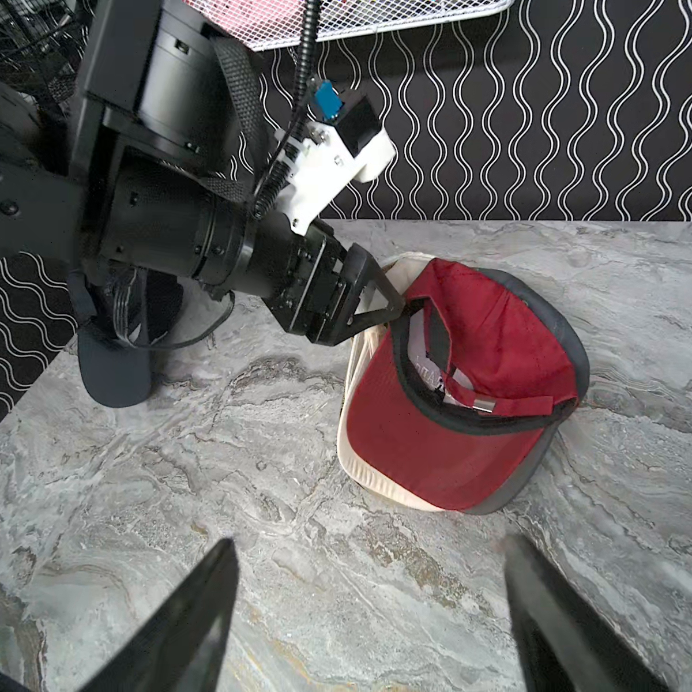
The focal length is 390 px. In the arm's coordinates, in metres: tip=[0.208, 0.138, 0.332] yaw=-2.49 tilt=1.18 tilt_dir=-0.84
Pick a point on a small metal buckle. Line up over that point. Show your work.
Small metal buckle: pixel (485, 406)
Going straight down, the gripper lands at: (445, 659)
Error right in the picture ~ 0.064 m
Error up in the picture ~ 0.185 m
Picture right, in the arm's axes = (cos(yaw), sin(yaw)) = (cos(-2.49), sin(-2.49)) = (-0.795, -0.606)
Picture up, in the arm's axes = (-sin(yaw), cos(yaw)) = (0.606, -0.795)
Move = error right * picture right + error up * picture up = 0.064 * (-0.795, -0.606) + 0.185 * (0.606, -0.795) = (0.061, -0.186) m
Target = tip + move = (0.208, 0.138) + (0.061, -0.186) = (0.269, -0.048) m
Distance to move = sqrt(0.061**2 + (-0.186)**2) = 0.196 m
Lined up before the move (within 0.02 m)? 0.196 >= 0.02, so no
